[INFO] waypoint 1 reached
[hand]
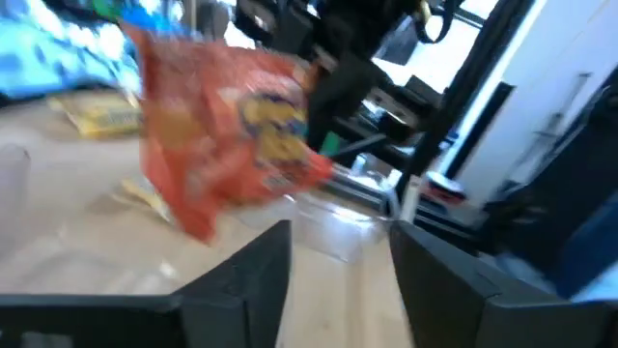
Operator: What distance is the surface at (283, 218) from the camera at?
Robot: 22.3 in
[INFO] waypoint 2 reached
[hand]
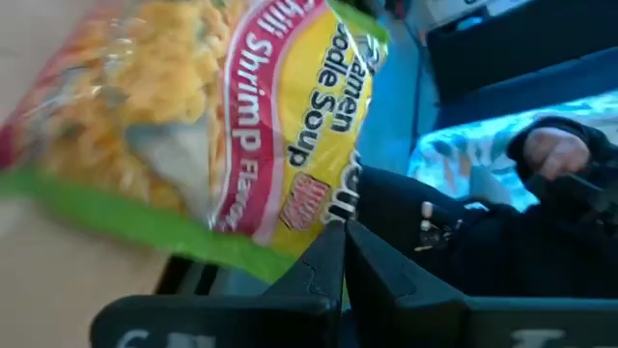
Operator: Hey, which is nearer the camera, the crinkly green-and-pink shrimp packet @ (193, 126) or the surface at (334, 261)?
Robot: the surface at (334, 261)
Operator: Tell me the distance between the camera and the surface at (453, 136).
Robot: 90.6 in
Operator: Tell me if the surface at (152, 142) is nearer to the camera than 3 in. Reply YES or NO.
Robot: NO
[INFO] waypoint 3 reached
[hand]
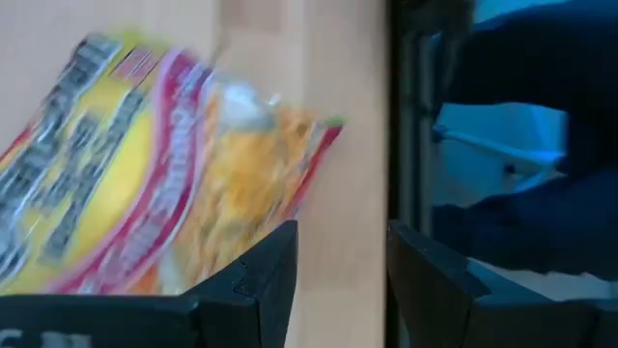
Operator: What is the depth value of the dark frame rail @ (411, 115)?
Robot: 7.2 in
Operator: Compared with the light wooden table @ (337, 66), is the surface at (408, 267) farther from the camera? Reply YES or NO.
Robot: NO
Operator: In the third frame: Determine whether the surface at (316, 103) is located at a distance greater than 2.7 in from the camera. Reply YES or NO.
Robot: YES
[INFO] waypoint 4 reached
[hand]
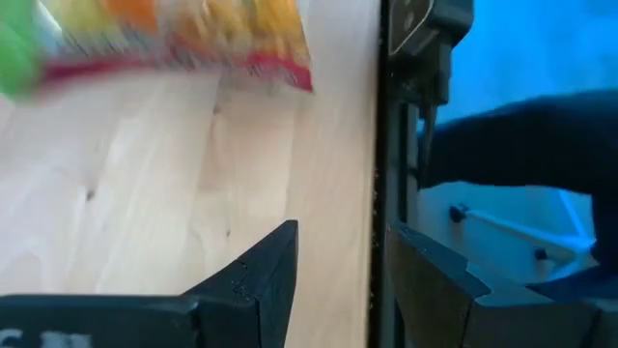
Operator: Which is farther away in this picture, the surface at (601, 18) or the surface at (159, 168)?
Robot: the surface at (601, 18)
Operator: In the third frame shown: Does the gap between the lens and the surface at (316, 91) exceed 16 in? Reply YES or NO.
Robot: NO
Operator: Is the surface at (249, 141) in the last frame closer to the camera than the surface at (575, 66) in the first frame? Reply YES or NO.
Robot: YES
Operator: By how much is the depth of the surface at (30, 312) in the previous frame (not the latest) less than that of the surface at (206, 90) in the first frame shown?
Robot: 5.0 in
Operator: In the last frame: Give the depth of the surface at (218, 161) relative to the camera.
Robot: 6.8 in
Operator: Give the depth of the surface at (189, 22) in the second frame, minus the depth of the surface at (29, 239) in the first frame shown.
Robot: -9.6 in
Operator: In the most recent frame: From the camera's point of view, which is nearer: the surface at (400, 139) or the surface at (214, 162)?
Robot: the surface at (214, 162)
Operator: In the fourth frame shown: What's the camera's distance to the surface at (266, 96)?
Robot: 7.5 in
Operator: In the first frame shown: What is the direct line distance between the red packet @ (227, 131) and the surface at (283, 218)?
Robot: 16.3 in
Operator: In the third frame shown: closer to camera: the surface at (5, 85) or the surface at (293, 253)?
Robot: the surface at (293, 253)
